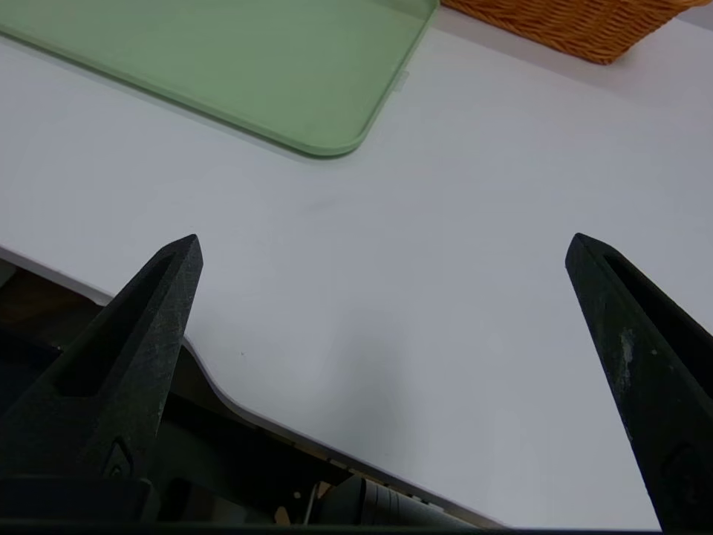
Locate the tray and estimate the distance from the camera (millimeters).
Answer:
(249, 67), 370 millimeters

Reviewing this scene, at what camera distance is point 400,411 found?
0.797 ft

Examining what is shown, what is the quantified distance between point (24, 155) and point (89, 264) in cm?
9.5

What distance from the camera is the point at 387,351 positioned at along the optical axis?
0.852 ft

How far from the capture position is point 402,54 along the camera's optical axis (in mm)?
414

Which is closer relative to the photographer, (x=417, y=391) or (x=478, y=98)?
(x=417, y=391)

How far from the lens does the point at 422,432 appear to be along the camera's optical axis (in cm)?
23.9

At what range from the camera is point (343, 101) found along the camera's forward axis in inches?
14.45

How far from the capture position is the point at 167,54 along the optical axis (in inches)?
14.20

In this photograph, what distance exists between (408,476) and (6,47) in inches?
15.52

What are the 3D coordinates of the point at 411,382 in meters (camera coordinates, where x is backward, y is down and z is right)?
(-0.253, 0.060, 0.029)

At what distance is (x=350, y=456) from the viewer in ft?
0.744

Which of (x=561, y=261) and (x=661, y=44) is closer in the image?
(x=561, y=261)

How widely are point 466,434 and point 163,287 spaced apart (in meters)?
0.191

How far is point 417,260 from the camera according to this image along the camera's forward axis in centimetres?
29.7

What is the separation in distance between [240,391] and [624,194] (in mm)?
314

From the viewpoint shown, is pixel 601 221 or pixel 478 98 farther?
pixel 478 98

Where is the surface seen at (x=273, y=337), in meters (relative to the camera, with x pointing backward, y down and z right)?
(-0.252, 0.037, -0.044)
